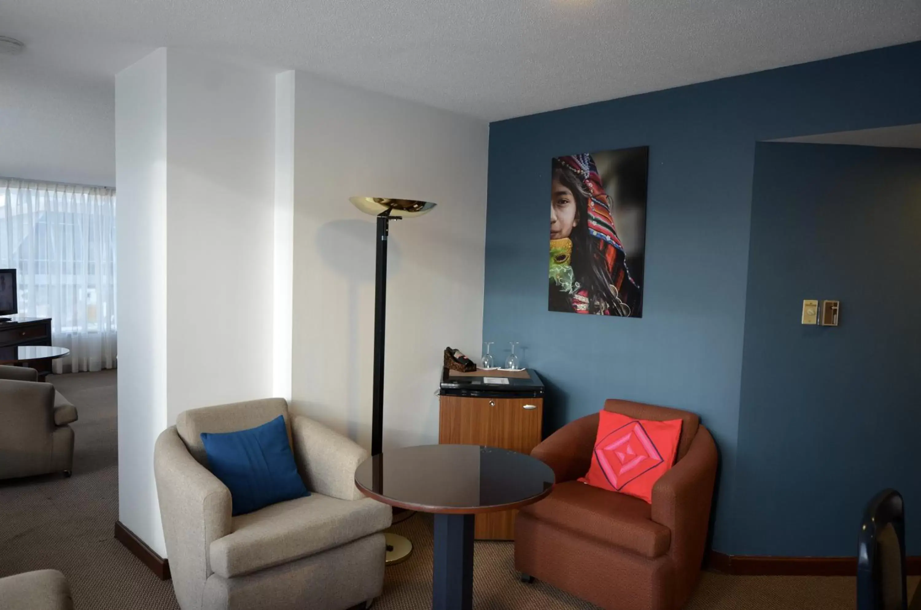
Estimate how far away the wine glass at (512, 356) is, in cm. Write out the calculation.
Edge pixels: (512, 341), (512, 370)
Real size: about 18.4 cm
Size in the image = 370 - 341 = 29 px
Focal length: about 630 px
Distance = focal length * real size / size in the image = 630 * 18.4 / 29 = 399.7 cm
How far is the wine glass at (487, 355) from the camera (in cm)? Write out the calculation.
Edge pixels: (487, 341), (487, 369)
Real size: about 18.9 cm
Size in the image = 369 - 341 = 28 px
Distance = focal length * real size / size in the image = 630 * 18.9 / 28 = 425.2 cm
